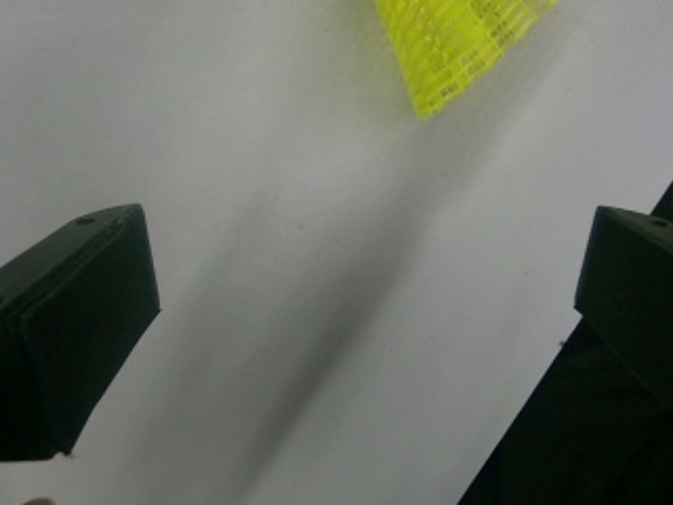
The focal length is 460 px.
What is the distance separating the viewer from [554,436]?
20.8cm

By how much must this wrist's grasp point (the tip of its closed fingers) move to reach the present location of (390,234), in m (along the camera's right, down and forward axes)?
(0.009, -0.001, 0.030)

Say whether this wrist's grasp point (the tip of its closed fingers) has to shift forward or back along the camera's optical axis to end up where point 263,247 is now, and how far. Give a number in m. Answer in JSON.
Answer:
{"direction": "forward", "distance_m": 0.023}

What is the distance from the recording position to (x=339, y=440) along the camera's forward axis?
0.147 m

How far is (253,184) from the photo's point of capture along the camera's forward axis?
12.7 cm

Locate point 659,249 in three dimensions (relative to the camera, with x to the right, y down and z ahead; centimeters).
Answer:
(5.3, -0.1, 7.4)

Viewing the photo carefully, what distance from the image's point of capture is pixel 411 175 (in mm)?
135

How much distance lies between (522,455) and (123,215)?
20.2cm

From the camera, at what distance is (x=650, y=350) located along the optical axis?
0.250 ft

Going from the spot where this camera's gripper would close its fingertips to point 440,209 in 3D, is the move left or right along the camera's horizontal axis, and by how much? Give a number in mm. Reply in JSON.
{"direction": "right", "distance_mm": 24}

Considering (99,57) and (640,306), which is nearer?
(640,306)

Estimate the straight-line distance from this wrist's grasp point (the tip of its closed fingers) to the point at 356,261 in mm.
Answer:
30

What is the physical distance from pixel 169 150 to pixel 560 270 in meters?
0.127

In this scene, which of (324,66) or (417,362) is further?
(417,362)

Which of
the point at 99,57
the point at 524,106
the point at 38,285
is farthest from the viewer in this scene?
the point at 524,106

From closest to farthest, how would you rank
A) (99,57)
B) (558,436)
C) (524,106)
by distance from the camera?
(99,57) < (524,106) < (558,436)

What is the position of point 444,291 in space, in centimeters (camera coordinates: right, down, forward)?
(3.4, 1.2, 14.4)

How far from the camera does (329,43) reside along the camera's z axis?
0.124 metres

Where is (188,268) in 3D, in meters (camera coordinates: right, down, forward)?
(-0.041, 0.004, 0.128)

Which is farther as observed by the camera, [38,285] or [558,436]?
[558,436]

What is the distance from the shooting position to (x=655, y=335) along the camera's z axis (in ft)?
0.247

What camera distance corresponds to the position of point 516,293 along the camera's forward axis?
0.149m

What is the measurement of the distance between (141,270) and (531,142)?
0.383 ft

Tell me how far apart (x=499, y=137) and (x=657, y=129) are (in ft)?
0.188

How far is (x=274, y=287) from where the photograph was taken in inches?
5.26

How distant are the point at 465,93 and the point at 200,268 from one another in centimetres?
9.2

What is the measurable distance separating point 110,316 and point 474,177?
10.6 centimetres
